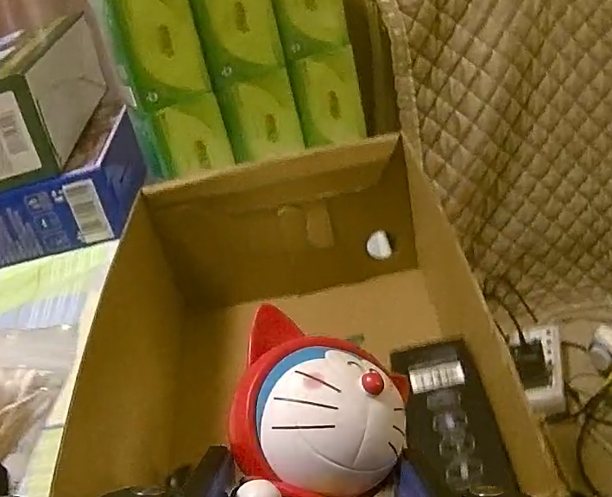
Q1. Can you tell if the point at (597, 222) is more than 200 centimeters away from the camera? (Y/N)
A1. N.

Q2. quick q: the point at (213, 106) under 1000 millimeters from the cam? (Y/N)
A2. Y.

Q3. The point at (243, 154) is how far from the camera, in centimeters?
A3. 69.9 centimeters.

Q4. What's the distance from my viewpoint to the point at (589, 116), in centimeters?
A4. 79.4 centimeters.

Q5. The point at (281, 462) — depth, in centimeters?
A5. 12.6 centimeters.

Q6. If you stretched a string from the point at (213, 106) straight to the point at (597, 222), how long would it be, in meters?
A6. 0.562 meters.

